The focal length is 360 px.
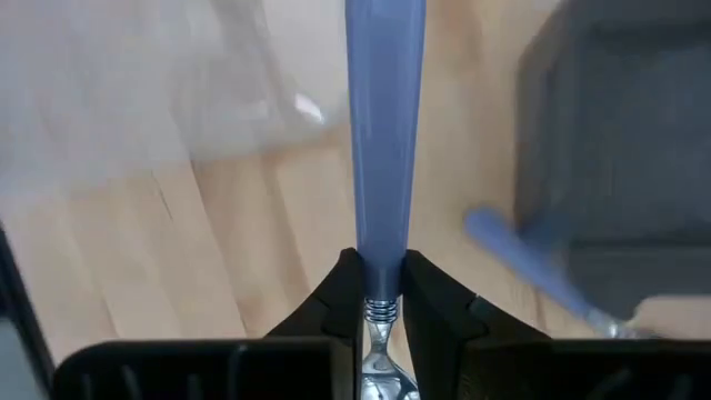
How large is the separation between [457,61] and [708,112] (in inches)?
5.26

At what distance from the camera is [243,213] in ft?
0.750

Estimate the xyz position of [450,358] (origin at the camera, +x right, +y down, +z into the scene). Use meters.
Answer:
(0.018, 0.029, 0.067)

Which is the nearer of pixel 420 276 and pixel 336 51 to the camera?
pixel 420 276

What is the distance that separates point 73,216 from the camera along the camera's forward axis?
0.245 meters

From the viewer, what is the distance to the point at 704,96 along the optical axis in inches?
7.40

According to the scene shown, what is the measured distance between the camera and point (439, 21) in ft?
0.663

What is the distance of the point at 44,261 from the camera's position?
252 millimetres

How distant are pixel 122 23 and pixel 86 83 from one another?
46 mm

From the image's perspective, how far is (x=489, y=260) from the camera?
214 mm

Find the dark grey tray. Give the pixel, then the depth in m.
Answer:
[622, 167], 0.196 m

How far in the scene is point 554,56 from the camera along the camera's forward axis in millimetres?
196

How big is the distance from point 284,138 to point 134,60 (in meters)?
0.111

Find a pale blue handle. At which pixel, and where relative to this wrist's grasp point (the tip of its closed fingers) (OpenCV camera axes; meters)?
(382, 122), offset (-0.004, -0.038, -0.022)

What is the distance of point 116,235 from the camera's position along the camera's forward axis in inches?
9.53

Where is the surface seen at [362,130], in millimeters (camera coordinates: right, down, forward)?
(2, -18, 89)

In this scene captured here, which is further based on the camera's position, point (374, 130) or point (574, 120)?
point (574, 120)

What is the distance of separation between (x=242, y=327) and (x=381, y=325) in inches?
6.34

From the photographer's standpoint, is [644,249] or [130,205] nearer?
[644,249]
